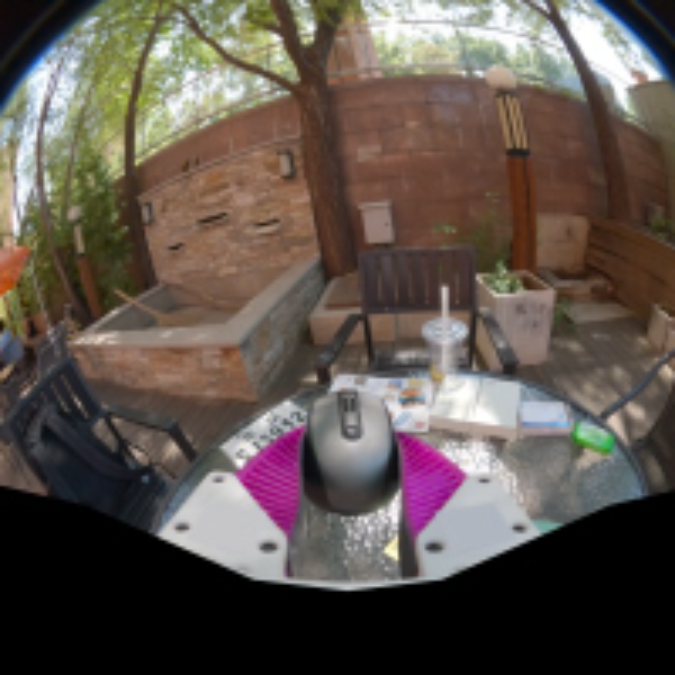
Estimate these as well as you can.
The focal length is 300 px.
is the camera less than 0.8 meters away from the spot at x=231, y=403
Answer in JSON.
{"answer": false}
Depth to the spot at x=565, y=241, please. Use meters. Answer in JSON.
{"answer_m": 2.53}
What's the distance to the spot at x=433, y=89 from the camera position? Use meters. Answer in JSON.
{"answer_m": 2.22}
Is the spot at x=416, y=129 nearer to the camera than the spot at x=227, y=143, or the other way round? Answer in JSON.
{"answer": "spot at x=416, y=129"}
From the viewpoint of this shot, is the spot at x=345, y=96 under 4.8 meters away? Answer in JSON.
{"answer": true}
